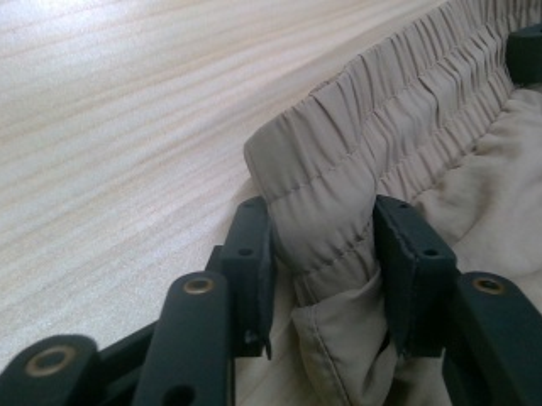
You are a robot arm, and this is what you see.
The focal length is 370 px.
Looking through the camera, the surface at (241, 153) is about 13.0 centimetres away.
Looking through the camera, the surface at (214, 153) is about 12.7 centimetres away.
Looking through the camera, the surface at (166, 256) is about 10.9 centimetres away.
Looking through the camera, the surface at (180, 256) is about 11.0 centimetres away.
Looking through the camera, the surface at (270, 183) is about 9.5 centimetres away.
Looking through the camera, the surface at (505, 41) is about 15.9 centimetres away.
